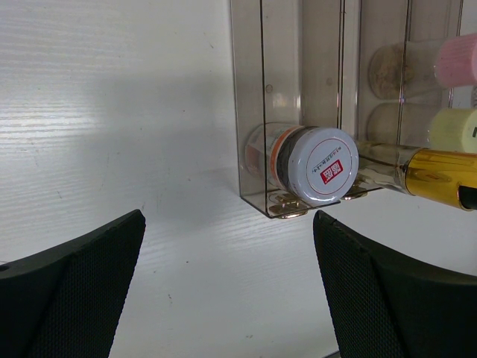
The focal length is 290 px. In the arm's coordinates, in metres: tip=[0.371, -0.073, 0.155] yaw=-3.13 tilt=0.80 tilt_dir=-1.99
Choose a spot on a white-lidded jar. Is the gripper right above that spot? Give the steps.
White-lidded jar: pixel (311, 160)
Going straight down, the gripper lands at: (172, 175)
Offset right in the image ~ 0.085 m
Offset up in the image ~ 0.020 m
Image right, in the arm's axes = (cos(yaw), sin(yaw)) = (cos(-3.13), sin(-3.13)) = (-1.000, -0.012)
Image up, in the arm's axes = (-sin(yaw), cos(yaw)) = (0.012, -1.000)
Move = offset right * image right + offset up * image up = 0.085 * (-1.000, -0.012) + 0.020 * (0.012, -1.000) = (-0.085, -0.021) m
Target = tip + move = (0.371, -0.073) + (-0.085, -0.021) = (0.286, -0.094) m
Distance to move = sqrt((-0.085)**2 + (-0.021)**2) = 0.088 m
Lined up (within 0.02 m)? 0.088 >= 0.02, so no
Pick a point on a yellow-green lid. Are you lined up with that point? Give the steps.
Yellow-green lid: pixel (452, 132)
Going straight down, the gripper lands at: (172, 175)
Offset right in the image ~ 0.247 m
Offset up in the image ~ 0.043 m
Image right, in the arm's axes = (cos(yaw), sin(yaw)) = (cos(-3.13), sin(-3.13)) = (-1.000, -0.012)
Image up, in the arm's axes = (-sin(yaw), cos(yaw)) = (0.012, -1.000)
Move = offset right * image right + offset up * image up = 0.247 * (-1.000, -0.012) + 0.043 * (0.012, -1.000) = (-0.246, -0.046) m
Target = tip + move = (0.371, -0.073) + (-0.246, -0.046) = (0.125, -0.119) m
Distance to move = sqrt((-0.246)**2 + (-0.046)**2) = 0.250 m
Lined up (within 0.02 m)? 0.250 >= 0.02, so no
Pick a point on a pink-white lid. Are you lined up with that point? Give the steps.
Pink-white lid: pixel (456, 63)
Going straight down, the gripper lands at: (172, 175)
Offset right in the image ~ 0.240 m
Offset up in the image ~ 0.104 m
Image right, in the arm's axes = (cos(yaw), sin(yaw)) = (cos(-3.13), sin(-3.13)) = (-1.000, -0.012)
Image up, in the arm's axes = (-sin(yaw), cos(yaw)) = (0.012, -1.000)
Move = offset right * image right + offset up * image up = 0.240 * (-1.000, -0.012) + 0.104 * (0.012, -1.000) = (-0.239, -0.107) m
Target = tip + move = (0.371, -0.073) + (-0.239, -0.107) = (0.132, -0.180) m
Distance to move = sqrt((-0.239)**2 + (-0.107)**2) = 0.262 m
Lined up (within 0.02 m)? 0.262 >= 0.02, so no
